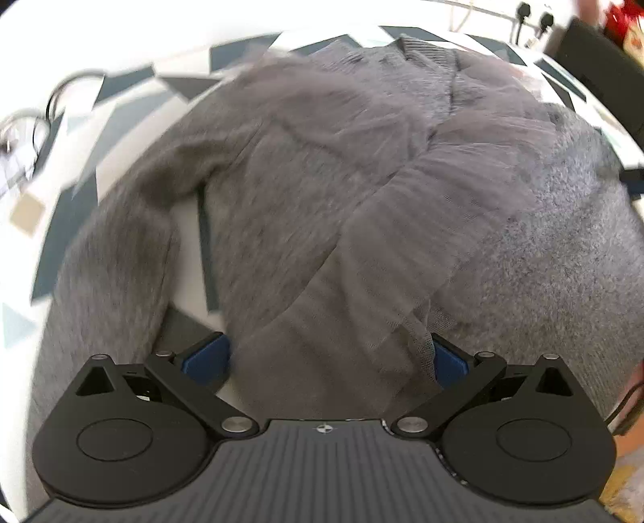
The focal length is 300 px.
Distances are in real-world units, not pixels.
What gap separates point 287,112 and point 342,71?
0.322 feet

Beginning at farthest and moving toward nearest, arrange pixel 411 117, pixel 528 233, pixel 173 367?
pixel 411 117, pixel 528 233, pixel 173 367

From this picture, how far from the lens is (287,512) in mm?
36

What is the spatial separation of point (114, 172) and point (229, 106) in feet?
0.408

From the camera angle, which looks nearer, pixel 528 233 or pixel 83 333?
pixel 83 333

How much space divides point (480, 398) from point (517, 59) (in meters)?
0.584

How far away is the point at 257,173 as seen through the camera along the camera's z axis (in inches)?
7.63

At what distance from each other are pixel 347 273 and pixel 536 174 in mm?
198

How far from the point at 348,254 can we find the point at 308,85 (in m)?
0.168

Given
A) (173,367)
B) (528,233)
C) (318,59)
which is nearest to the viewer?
(173,367)

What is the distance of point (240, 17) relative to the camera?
31.7cm

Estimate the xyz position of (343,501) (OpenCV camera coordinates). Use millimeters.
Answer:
(4, 40, 39)

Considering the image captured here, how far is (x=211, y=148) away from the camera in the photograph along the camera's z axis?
0.629 feet

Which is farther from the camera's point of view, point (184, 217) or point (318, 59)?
point (318, 59)

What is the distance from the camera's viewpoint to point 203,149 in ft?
0.620

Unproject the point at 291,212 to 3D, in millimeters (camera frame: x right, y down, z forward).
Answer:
(-20, -33, 185)

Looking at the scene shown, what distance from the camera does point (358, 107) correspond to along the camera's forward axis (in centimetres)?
22.1

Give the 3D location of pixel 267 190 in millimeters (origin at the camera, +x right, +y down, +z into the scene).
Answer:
(-36, -49, 190)

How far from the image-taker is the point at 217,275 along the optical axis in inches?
6.68

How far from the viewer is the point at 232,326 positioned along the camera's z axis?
0.156 meters

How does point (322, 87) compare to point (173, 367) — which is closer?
point (173, 367)

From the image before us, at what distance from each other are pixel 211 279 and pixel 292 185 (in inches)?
3.14

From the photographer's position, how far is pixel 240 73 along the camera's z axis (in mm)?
260
